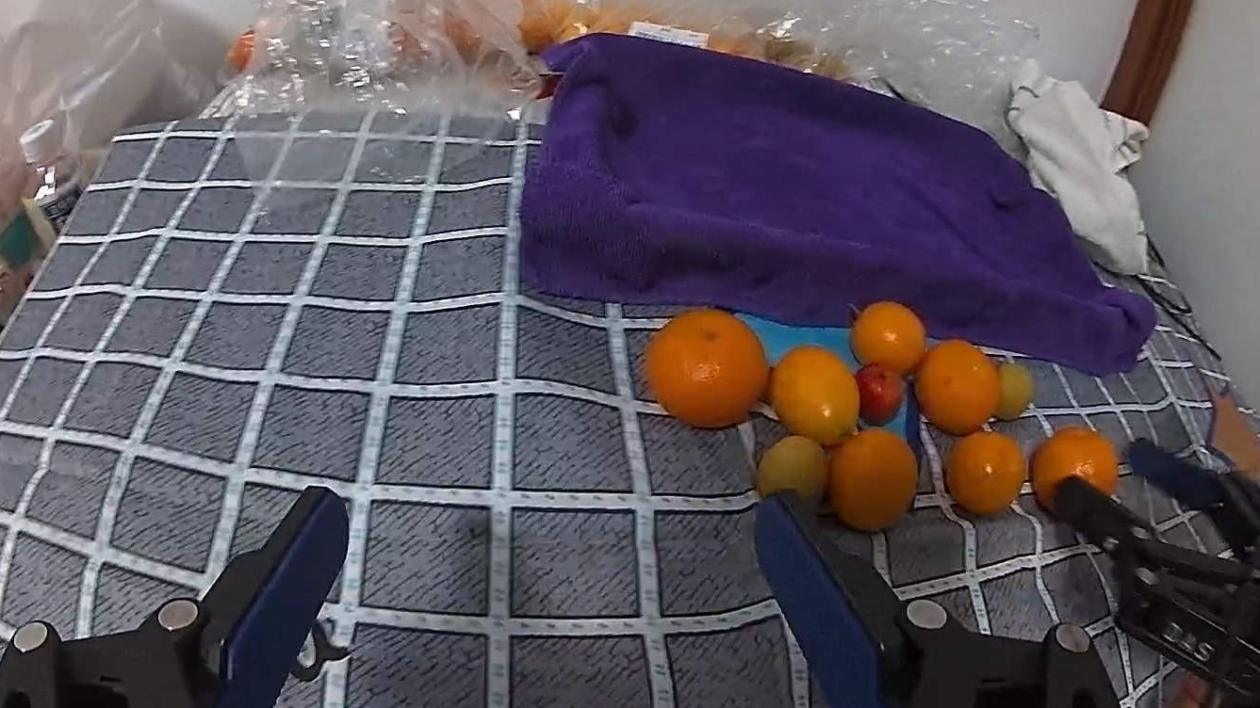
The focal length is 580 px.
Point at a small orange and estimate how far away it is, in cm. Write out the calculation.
Position in the image: (704, 362)
Edges: (654, 334), (757, 401)
Size in the image = sqrt((757 - 654)^2 + (401 - 334)^2) = 123 px
Real size: about 4.1 cm
Depth = focal length * real size / size in the image = 580 * 4.1 / 123 = 19.3 cm
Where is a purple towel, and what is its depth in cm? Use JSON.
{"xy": [689, 175], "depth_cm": 29.1}
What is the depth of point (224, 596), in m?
0.070
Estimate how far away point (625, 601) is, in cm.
15.0
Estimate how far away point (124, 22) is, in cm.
31.4
